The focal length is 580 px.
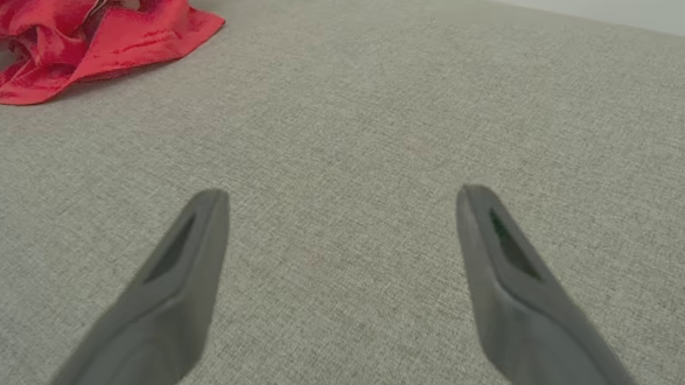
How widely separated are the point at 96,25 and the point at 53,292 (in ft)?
0.690

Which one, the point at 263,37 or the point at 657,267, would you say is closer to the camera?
the point at 657,267

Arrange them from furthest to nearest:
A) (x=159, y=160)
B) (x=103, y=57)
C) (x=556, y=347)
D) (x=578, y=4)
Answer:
(x=578, y=4), (x=103, y=57), (x=159, y=160), (x=556, y=347)

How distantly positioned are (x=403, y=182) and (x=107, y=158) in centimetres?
15.8

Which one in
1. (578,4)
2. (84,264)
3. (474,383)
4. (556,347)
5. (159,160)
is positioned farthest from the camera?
(578,4)

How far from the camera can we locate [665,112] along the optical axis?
0.265 m

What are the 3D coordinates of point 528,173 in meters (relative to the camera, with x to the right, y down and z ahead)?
(0.079, -0.009, 0.242)

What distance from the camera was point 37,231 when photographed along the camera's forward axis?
270 millimetres

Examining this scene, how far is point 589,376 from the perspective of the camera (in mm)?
70

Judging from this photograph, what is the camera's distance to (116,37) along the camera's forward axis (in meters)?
0.367

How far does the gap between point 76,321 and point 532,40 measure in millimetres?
286

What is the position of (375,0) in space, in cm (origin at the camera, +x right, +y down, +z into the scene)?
(2.4, -14.5, 42.7)

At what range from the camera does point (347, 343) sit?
0.195m

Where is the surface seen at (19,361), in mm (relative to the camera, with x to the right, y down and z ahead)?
(-123, 64, 220)

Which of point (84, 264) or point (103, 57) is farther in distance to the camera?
point (103, 57)

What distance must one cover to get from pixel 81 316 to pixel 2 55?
29.3cm

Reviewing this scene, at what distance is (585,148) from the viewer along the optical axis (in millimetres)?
250

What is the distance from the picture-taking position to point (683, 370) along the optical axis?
0.550 feet

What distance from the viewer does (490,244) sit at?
0.094 meters

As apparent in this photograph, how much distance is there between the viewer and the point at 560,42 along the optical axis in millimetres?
335

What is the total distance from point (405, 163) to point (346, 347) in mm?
96

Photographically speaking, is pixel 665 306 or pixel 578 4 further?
pixel 578 4

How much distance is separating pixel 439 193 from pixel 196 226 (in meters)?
0.155
